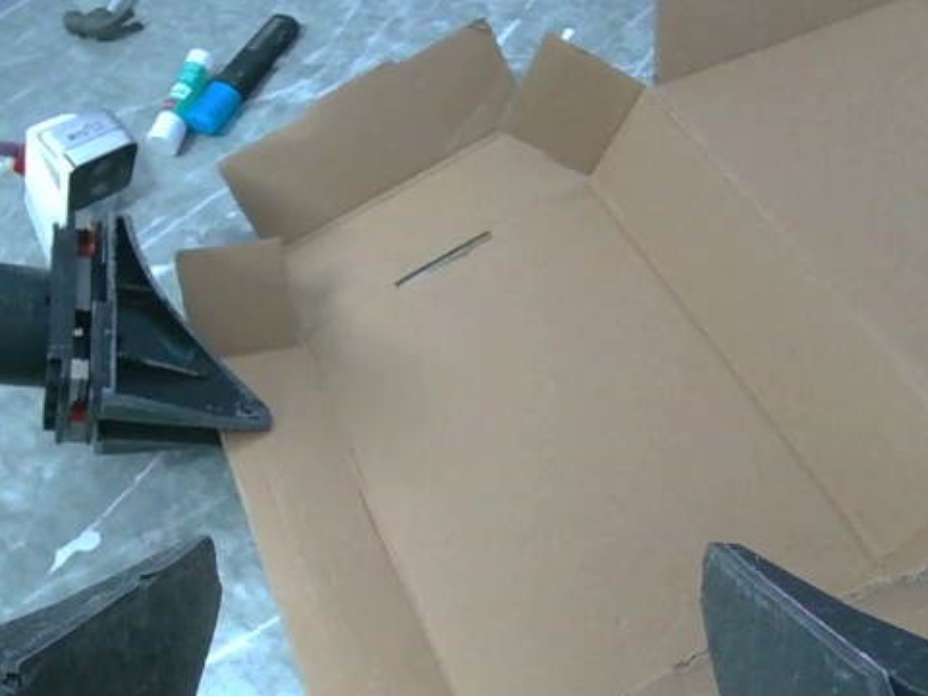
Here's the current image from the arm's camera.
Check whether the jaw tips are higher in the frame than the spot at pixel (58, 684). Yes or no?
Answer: Yes.
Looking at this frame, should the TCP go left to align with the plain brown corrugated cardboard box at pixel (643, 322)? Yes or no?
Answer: No.
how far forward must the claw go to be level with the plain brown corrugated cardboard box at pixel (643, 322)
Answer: Roughly 23.7 centimetres.
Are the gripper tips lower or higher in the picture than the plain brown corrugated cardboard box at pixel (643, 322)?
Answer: Lower.
